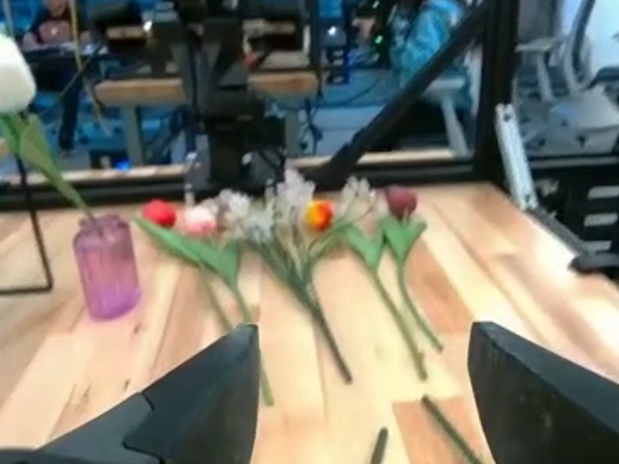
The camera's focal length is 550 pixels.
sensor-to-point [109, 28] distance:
50.1 cm
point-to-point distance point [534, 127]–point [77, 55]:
324.4 cm
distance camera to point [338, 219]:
62.1 cm
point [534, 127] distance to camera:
391.1 cm
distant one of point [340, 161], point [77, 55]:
Point [77, 55]
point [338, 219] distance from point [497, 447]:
53.3 cm
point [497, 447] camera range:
9.1 cm
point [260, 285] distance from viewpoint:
52.3 cm
